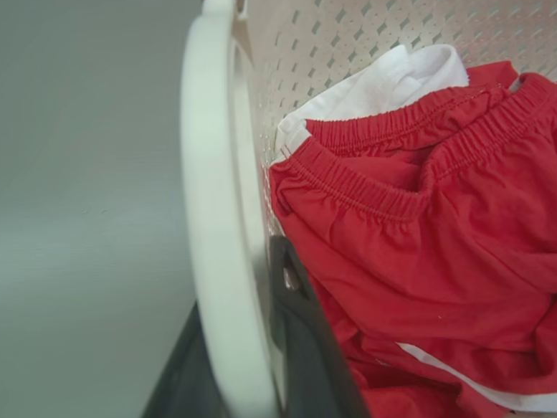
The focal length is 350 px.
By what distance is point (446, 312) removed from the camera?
16.0 cm

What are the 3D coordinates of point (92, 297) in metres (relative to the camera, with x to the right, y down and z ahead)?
(-0.162, 0.078, 0.289)

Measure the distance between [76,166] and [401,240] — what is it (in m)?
0.279

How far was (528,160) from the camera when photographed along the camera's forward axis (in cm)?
16.3

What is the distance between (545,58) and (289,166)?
16.3 cm

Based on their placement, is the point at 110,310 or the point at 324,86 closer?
the point at 324,86

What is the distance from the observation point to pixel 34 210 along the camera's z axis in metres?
0.294

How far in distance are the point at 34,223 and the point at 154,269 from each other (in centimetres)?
11.9

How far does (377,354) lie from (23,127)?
0.350m

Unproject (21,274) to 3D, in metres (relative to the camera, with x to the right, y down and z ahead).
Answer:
(-0.228, 0.058, 0.288)

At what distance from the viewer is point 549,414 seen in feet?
0.530

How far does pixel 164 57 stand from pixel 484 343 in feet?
1.109

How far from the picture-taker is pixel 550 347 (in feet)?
0.527

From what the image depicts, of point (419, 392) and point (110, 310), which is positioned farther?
point (110, 310)

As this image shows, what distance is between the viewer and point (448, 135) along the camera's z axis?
17.0cm

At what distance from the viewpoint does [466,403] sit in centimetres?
15.1

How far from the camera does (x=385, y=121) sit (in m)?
0.173

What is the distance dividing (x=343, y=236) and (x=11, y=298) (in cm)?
30.5

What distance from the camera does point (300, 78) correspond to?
0.551 ft

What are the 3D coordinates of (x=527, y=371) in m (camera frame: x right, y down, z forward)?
(0.120, 0.078, 0.165)
